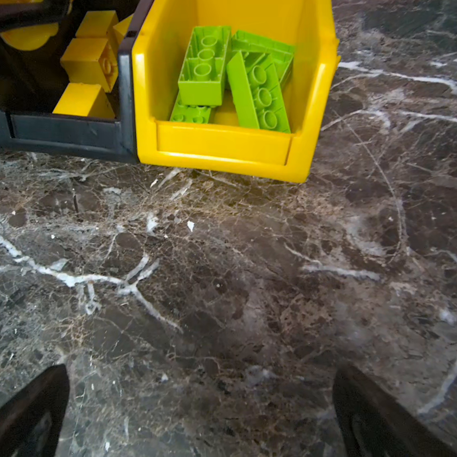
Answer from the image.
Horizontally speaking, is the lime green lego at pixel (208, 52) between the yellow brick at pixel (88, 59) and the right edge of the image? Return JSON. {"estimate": "yes"}
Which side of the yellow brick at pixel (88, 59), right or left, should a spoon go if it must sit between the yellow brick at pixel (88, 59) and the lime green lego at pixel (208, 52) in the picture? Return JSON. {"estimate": "right"}
